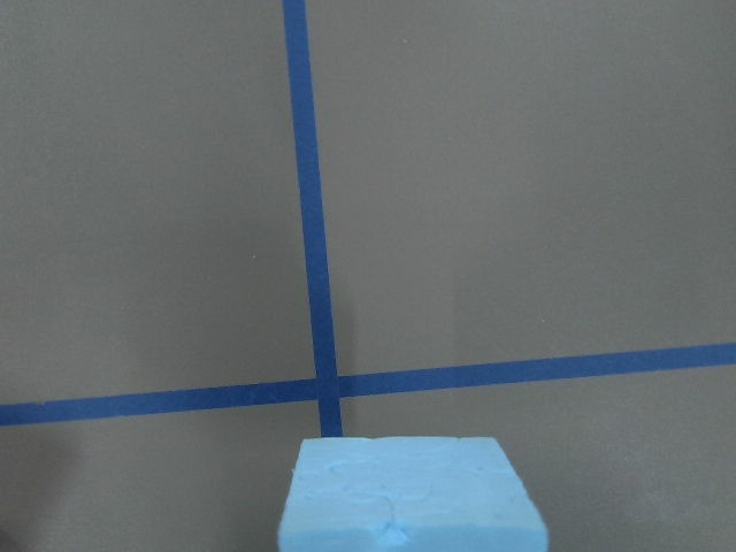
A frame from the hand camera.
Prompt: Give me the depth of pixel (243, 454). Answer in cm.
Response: It's roughly 25.0 centimeters from the lens.

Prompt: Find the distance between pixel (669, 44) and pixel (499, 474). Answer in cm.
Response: Around 21.7 centimeters.

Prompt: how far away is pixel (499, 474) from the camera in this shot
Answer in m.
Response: 0.135 meters, roughly.

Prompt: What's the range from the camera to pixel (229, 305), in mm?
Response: Maybe 247 millimeters.

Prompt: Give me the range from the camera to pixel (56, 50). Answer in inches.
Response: 9.5 inches or so.

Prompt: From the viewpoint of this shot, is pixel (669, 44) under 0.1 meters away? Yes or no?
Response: No

